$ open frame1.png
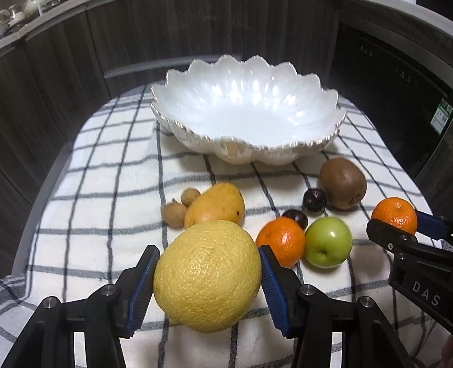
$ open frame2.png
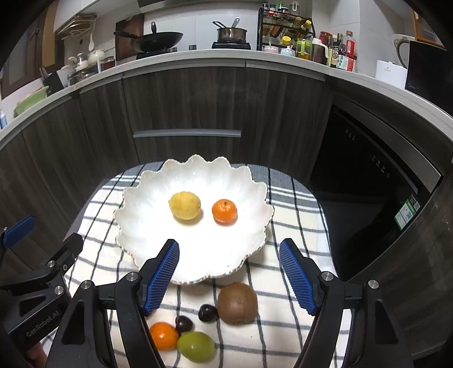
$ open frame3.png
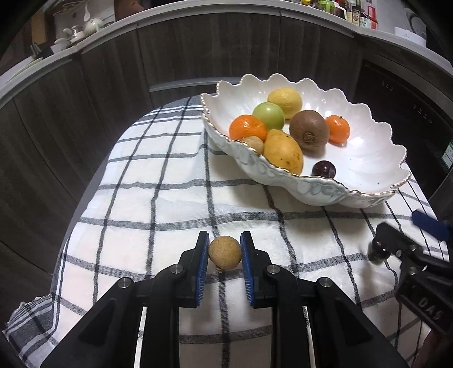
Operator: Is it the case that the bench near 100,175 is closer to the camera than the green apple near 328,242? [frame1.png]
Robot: No.
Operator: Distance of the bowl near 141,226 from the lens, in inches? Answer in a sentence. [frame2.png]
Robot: I'd estimate 12.0 in.
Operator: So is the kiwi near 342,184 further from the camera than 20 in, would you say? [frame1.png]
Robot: No.
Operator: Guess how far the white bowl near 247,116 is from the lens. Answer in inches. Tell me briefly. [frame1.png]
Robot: Somewhere near 13.2 in.
